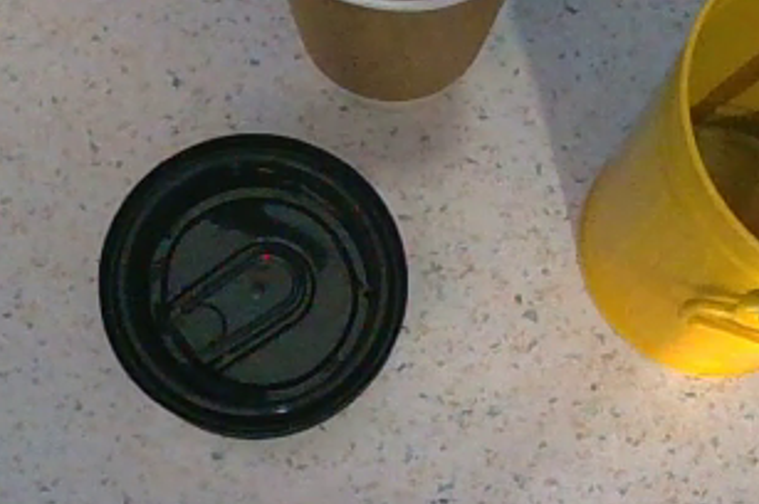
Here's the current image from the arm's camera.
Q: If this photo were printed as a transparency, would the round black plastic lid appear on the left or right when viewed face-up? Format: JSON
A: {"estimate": "left"}
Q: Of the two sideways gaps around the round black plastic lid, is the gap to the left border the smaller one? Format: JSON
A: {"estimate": "yes"}
